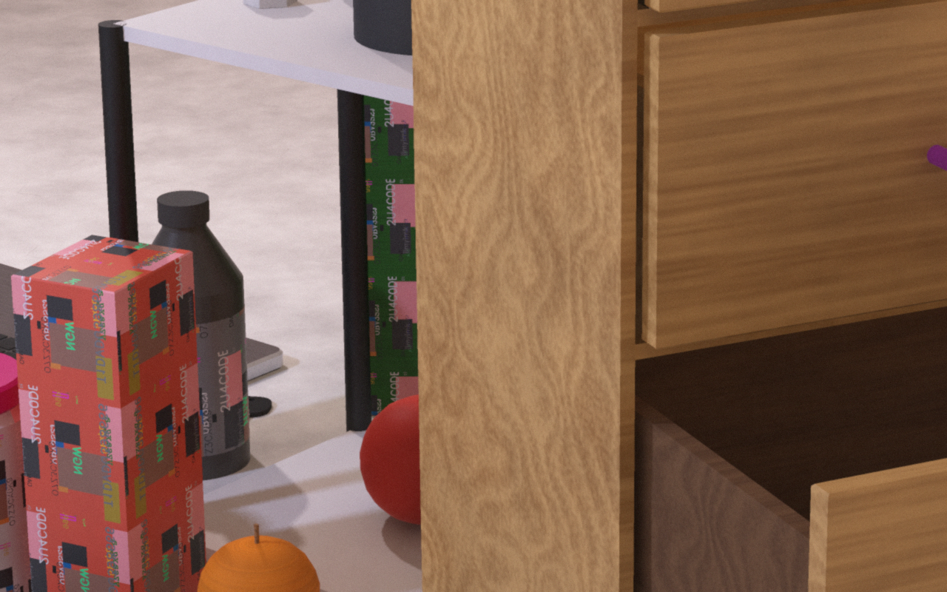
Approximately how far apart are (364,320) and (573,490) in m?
0.563

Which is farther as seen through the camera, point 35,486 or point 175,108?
point 175,108

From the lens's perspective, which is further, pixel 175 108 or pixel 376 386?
pixel 175 108

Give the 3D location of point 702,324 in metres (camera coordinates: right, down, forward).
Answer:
(0.090, 0.011, 1.190)

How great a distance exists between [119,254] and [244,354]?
234 mm

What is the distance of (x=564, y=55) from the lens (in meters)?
1.199

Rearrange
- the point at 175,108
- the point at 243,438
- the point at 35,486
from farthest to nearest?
1. the point at 175,108
2. the point at 243,438
3. the point at 35,486

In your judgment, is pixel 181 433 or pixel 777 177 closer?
pixel 777 177

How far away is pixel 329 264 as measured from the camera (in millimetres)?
2140

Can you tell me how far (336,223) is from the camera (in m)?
2.228

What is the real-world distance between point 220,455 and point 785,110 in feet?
2.225

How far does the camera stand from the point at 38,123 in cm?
248.2

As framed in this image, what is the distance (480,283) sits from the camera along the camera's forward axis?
1.312m

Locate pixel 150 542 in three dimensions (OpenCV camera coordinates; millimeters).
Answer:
(-166, 127, 1564)

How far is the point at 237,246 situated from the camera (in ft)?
7.154

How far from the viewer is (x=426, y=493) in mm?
1409

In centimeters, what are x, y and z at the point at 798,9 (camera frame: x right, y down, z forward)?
(15.1, -13.3, 141.1)

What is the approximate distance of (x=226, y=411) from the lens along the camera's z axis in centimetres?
177.0

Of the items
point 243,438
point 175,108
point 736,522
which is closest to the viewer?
point 736,522

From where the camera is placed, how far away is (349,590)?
1.614 meters

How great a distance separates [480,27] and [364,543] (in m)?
0.474

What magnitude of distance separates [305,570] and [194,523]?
0.084 m

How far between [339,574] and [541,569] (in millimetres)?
352
